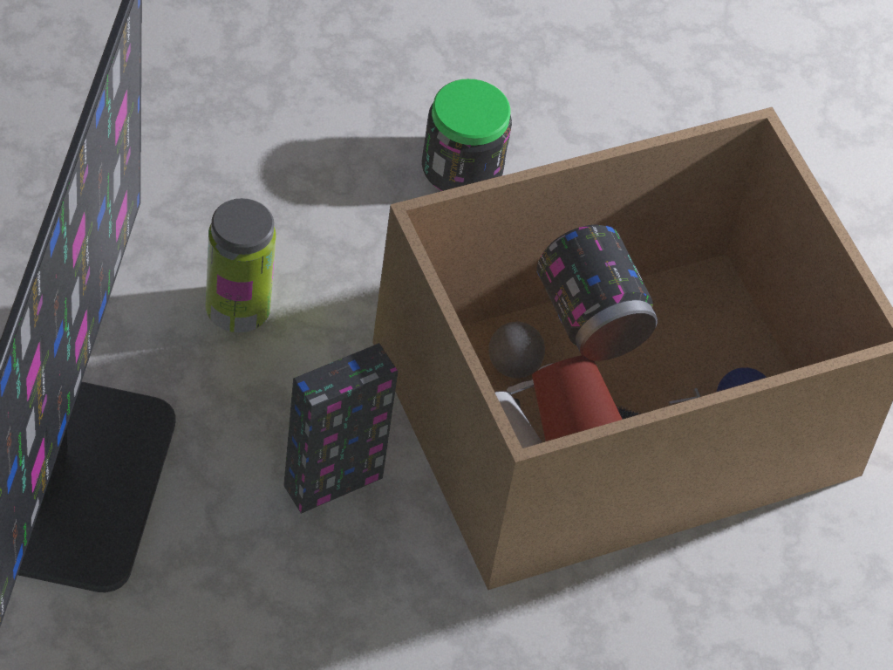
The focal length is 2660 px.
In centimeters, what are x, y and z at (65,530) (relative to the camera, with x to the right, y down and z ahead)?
(-35.4, 18.2, 247.2)

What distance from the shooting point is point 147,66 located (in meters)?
2.826

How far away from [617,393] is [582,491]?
0.247 meters

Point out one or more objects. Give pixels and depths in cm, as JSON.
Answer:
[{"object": "jar", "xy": [240, 265], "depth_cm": 254.0}]

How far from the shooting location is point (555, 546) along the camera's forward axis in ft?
8.112

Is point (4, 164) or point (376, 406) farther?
point (4, 164)

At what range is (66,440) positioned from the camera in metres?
2.504

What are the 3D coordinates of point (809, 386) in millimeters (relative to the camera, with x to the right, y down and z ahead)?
(330, 47, 2414)

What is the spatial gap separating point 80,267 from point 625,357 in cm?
60.6

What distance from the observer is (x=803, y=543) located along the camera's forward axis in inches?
100.59

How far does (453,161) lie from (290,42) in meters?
0.269

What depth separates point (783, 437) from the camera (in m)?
2.475

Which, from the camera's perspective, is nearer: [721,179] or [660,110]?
[721,179]

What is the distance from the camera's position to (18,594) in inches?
96.03

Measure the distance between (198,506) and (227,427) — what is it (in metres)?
0.094

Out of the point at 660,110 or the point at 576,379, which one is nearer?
the point at 576,379

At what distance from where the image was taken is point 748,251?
2696mm

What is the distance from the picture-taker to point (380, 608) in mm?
2468
